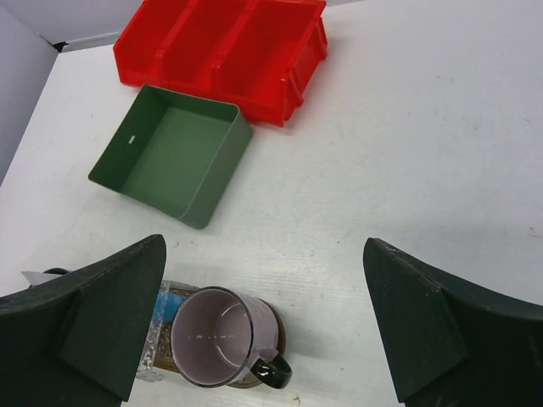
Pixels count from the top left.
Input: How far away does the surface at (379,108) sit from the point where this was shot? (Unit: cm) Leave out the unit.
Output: 46.6
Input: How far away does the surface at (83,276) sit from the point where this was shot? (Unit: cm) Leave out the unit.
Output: 9.4
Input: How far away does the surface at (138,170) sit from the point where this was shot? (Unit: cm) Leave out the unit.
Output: 57.4
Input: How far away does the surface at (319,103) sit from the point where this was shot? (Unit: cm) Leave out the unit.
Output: 50.1
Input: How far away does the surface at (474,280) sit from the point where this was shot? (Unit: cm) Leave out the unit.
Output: 35.4
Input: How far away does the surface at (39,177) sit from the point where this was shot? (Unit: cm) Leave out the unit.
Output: 66.0
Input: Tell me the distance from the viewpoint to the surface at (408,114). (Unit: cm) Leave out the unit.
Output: 44.8
